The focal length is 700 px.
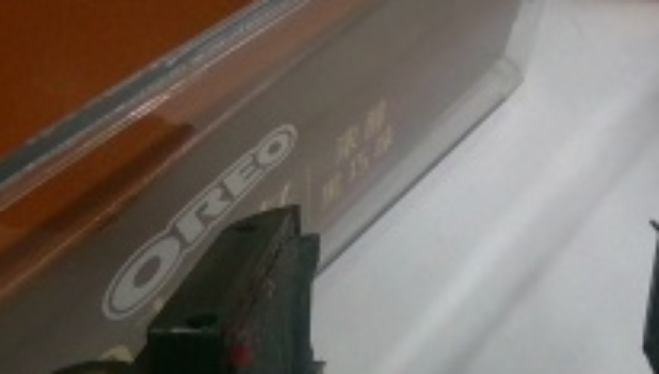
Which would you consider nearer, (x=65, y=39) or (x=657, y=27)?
(x=65, y=39)

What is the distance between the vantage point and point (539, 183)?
6.89 inches

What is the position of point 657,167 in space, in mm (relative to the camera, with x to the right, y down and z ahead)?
(88, -5, 178)

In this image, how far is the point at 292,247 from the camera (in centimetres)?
9.6

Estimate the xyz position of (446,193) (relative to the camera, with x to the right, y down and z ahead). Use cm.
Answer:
(3.0, 0.2, 17.3)

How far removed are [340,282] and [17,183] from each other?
3.64 inches

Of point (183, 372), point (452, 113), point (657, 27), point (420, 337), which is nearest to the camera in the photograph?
point (183, 372)

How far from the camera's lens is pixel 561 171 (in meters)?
0.18

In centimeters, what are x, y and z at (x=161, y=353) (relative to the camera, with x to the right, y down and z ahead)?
(-1.6, 1.6, 6.9)

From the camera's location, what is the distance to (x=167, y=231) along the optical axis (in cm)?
10.6

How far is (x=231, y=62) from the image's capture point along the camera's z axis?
0.10 m

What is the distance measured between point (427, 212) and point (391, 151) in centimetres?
1.9

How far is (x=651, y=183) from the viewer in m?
0.17

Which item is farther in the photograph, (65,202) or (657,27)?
(657,27)

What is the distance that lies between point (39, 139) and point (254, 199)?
1.93 inches

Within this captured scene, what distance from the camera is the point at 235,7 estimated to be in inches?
4.58

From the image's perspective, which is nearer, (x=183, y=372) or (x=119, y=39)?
(x=183, y=372)

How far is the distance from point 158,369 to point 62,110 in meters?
0.05

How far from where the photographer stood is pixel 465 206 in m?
0.17

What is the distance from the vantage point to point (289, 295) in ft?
0.31

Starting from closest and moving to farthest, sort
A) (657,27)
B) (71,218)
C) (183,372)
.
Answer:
1. (183,372)
2. (71,218)
3. (657,27)

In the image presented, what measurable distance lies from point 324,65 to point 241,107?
1.8 centimetres
